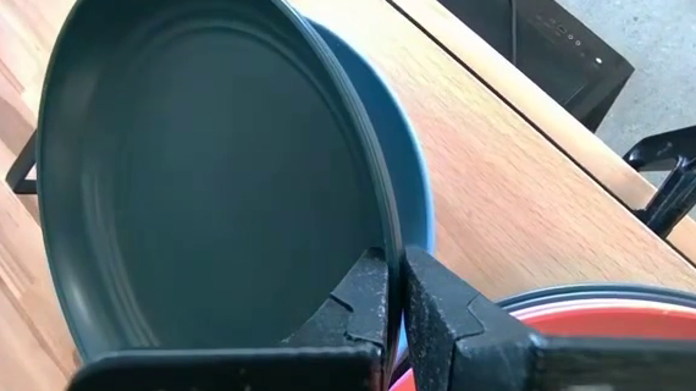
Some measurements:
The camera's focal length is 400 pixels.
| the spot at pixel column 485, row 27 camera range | 62.7 centimeters |
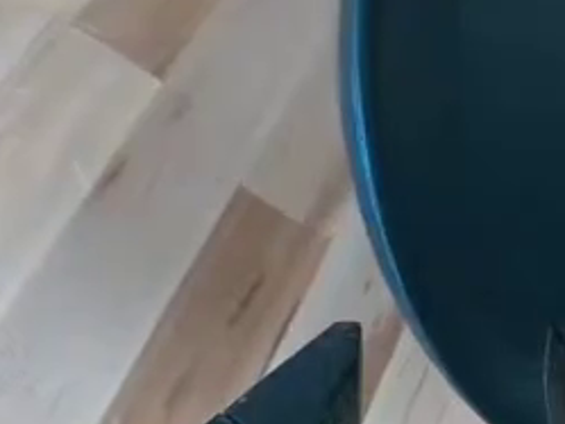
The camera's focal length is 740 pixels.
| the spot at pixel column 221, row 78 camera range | 30.3 centimeters |
